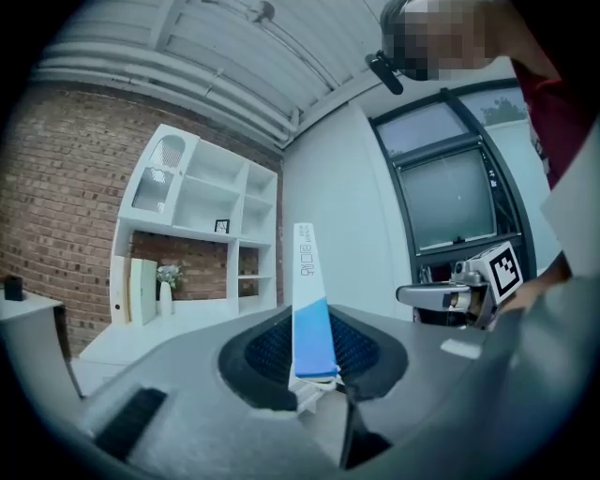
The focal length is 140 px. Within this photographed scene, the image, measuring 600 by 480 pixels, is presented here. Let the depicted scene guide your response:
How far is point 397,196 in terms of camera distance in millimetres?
956

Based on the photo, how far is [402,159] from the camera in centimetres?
96.0

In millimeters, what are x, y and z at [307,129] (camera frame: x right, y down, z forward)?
(56, -1395, 1549)

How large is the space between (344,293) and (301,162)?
56.19 inches

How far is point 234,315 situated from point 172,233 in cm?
66.1

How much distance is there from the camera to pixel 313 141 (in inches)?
56.21

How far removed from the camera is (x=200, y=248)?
92.9 centimetres

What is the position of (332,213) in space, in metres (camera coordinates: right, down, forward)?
(0.243, -0.208, 1.134)

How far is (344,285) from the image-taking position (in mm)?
971

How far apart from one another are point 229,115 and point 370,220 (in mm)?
1662

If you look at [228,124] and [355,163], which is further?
[228,124]

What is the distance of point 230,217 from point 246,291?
24.91 inches

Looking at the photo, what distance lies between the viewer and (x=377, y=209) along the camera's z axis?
0.883m

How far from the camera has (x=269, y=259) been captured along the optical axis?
3.502 ft

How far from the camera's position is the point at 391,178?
1002mm

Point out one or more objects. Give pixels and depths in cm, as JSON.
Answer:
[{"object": "box", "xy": [310, 300], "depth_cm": 9.3}]

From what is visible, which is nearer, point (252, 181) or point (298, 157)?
point (252, 181)

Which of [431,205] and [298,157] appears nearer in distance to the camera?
[431,205]
